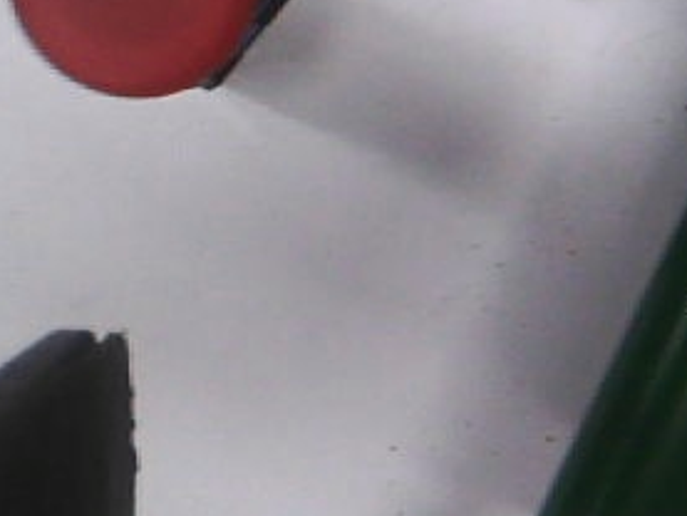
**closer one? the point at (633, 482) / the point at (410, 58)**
Looks like the point at (633, 482).

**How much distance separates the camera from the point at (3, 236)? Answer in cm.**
Roughly 28.1 centimeters from the viewpoint.

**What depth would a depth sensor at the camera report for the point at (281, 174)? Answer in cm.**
27.8 centimeters, roughly.

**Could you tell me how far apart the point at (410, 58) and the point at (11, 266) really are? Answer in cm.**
Close to 9.9 centimeters.

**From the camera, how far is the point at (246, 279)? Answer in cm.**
It's 28.2 centimeters away.

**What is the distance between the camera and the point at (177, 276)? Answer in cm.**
It's 28.2 centimeters away.

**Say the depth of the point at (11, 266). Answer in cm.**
Looks like 28.2 centimeters.

